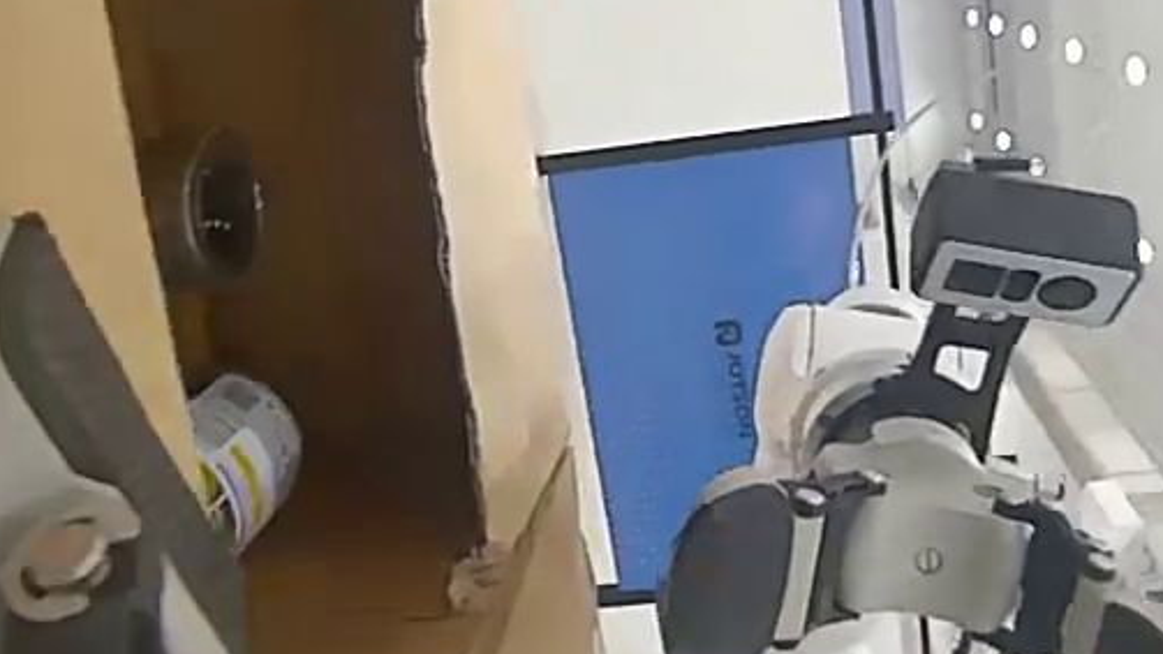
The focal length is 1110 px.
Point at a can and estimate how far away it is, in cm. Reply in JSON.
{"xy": [250, 440], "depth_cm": 37.0}
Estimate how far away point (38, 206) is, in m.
0.150
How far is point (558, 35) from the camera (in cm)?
316.8
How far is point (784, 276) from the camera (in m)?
3.336
